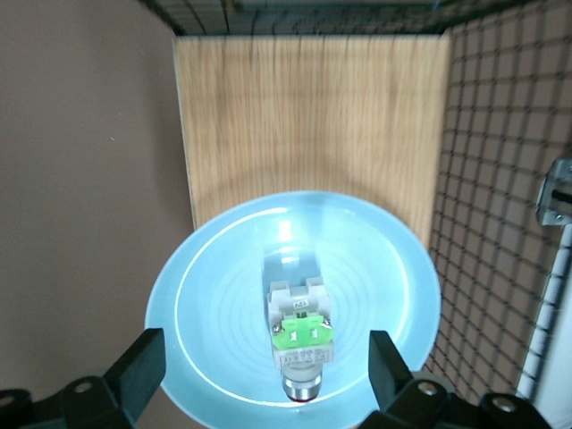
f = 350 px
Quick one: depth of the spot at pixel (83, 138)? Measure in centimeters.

Roughly 32.7 centimetres.

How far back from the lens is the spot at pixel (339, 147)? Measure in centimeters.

Roughly 20.0 centimetres.

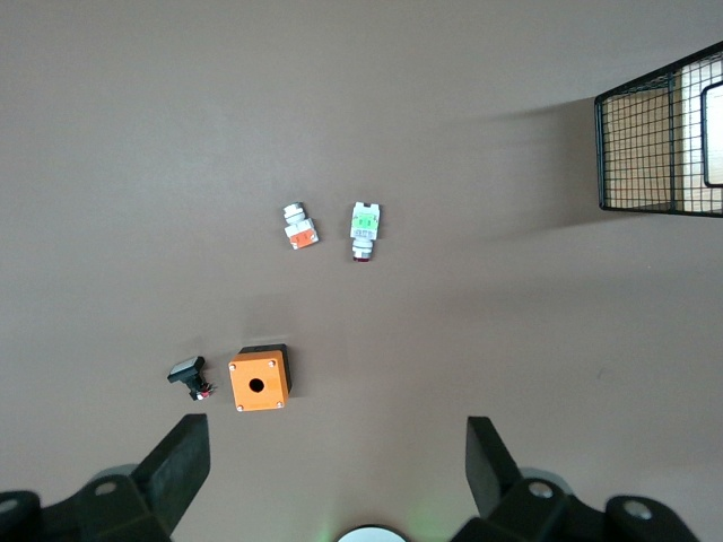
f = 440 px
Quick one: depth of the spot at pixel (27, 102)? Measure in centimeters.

Roughly 62.4 centimetres.

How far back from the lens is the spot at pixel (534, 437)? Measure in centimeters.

Roughly 70.7 centimetres.

